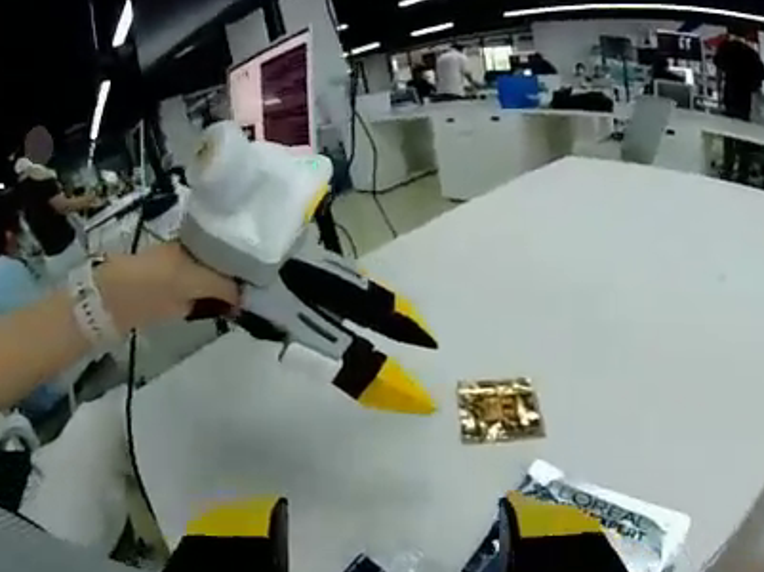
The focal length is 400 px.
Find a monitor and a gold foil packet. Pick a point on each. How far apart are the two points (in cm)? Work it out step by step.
Monitor: at (271, 84), depth ~ 58.7 cm
Gold foil packet: at (500, 408), depth ~ 30.4 cm
Offset across the image ~ 56.3 cm
Depth offset = 58.7 - 30.4 = 28.3 cm
Distance = sqrt(offset across the image**2 + depth offset**2) = sqrt(56.3**2 + 28.3**2) = 63.0 cm
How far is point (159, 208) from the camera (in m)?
0.679
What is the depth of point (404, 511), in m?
0.245
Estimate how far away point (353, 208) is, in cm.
336.9
